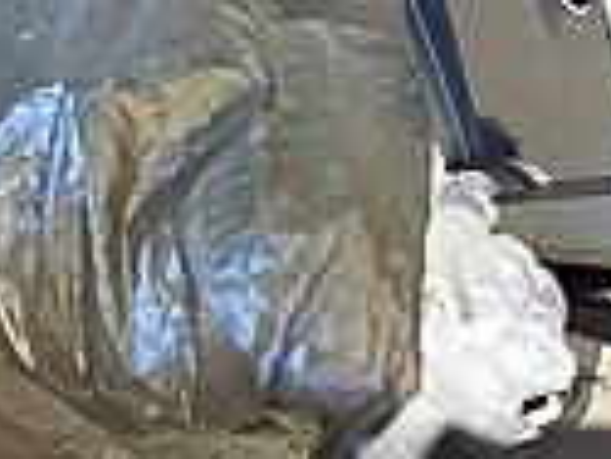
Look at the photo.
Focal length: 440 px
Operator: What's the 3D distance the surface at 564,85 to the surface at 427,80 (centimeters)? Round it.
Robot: It's about 18 centimeters.
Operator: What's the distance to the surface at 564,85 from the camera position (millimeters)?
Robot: Around 517 millimeters.
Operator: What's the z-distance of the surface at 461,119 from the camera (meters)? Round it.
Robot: Its depth is about 0.48 meters.
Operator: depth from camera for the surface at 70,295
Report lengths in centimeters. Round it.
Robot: Close to 13 centimeters.
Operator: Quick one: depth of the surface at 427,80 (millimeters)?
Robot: 471 millimeters or so.
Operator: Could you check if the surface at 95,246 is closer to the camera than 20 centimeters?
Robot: Yes.
